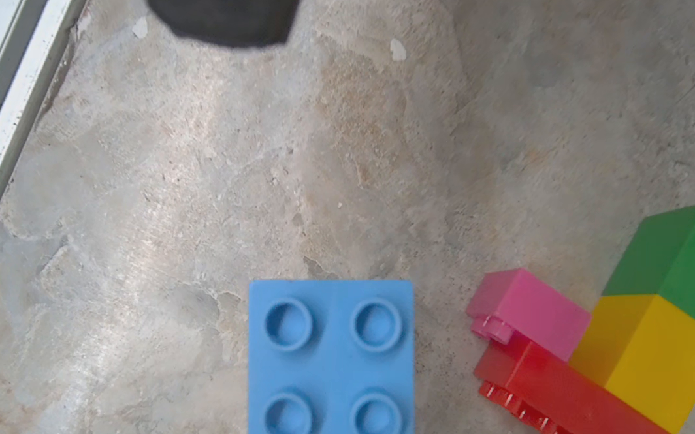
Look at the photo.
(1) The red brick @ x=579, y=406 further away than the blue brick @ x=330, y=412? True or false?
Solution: true
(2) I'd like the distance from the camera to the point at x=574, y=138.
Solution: Depth: 215 millimetres.
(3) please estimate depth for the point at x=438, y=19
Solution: About 218 millimetres from the camera.
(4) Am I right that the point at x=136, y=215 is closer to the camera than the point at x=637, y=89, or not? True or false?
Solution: true
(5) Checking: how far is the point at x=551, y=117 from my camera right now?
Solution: About 215 millimetres from the camera.
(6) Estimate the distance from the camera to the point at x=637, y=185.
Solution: Its depth is about 214 millimetres.
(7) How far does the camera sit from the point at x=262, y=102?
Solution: Somewhere near 202 millimetres.
